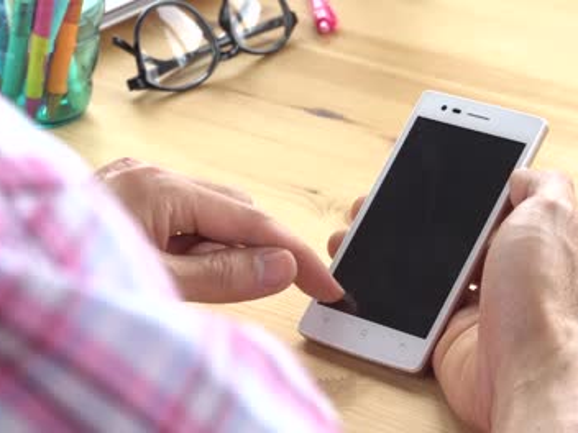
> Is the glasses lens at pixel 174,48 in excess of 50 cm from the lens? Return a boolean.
true
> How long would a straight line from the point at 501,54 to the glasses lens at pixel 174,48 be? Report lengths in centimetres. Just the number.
18.7
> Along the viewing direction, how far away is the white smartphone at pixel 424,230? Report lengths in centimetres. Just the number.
89.2
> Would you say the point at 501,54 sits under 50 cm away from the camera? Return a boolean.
false
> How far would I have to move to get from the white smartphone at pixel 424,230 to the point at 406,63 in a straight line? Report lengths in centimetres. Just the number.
20.7
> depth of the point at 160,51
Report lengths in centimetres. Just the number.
107.9
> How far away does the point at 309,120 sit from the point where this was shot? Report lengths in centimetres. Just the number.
102.6
